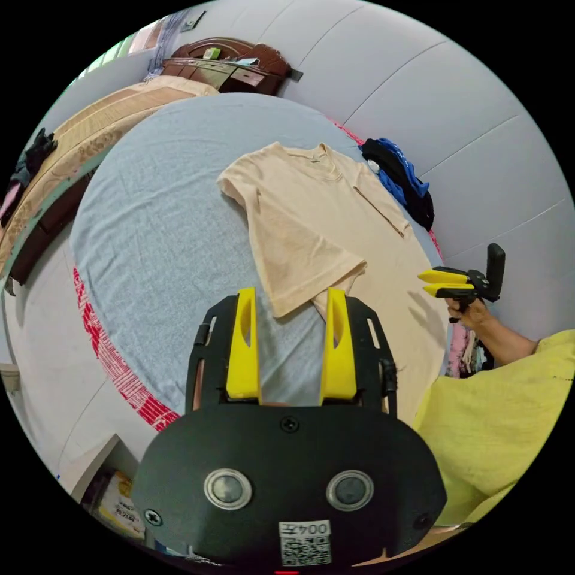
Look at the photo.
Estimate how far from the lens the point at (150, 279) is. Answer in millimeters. 171 millimeters
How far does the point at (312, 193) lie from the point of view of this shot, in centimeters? 34.1 centimeters
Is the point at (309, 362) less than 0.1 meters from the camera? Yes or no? No
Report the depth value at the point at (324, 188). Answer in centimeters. 37.0 centimeters
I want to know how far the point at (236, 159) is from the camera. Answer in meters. 0.281 meters
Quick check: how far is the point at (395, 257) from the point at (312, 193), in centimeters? 30.4 centimeters
